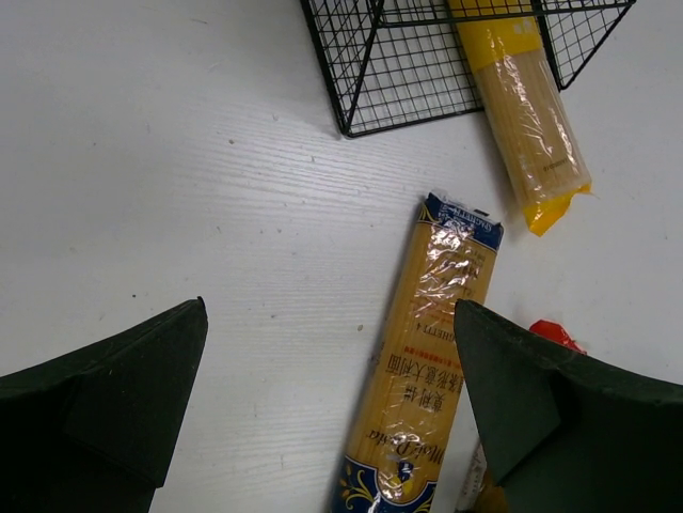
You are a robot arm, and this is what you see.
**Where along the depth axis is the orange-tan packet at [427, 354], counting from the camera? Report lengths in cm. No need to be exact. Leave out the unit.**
33

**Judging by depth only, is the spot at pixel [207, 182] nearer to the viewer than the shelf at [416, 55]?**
yes

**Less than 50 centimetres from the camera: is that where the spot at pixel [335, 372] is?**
yes

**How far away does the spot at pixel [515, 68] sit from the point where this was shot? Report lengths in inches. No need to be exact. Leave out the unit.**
14

